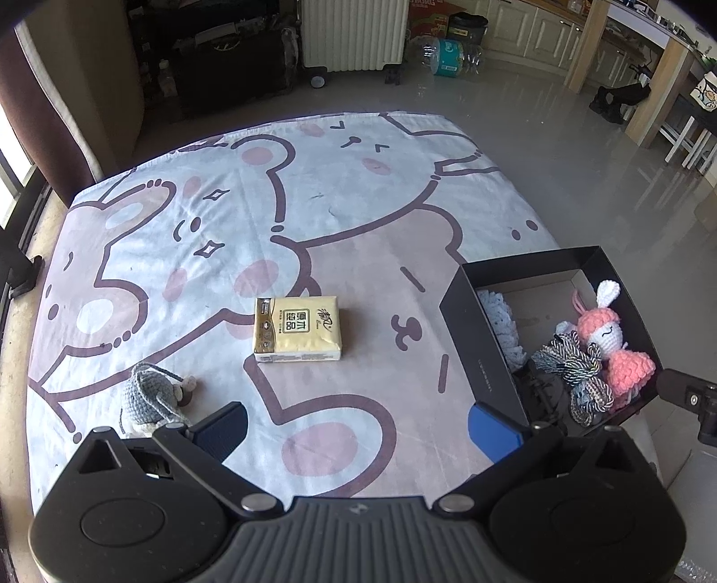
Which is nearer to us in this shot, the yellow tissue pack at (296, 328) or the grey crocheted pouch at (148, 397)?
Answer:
The grey crocheted pouch
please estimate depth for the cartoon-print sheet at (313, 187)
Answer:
40.2 centimeters
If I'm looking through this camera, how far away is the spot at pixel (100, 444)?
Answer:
7.2 centimeters
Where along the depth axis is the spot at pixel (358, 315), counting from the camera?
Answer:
31.7 centimeters
